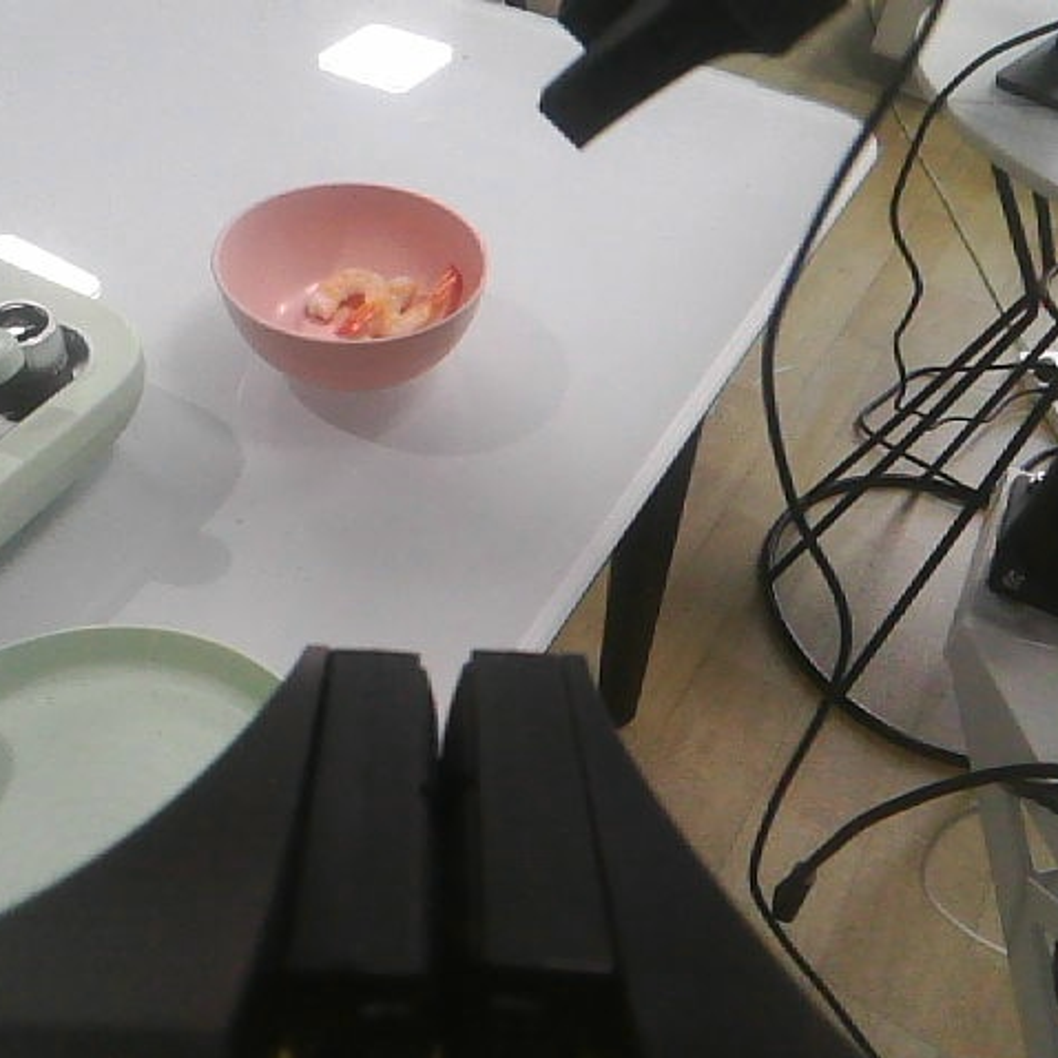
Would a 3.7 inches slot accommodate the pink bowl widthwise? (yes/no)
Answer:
No.
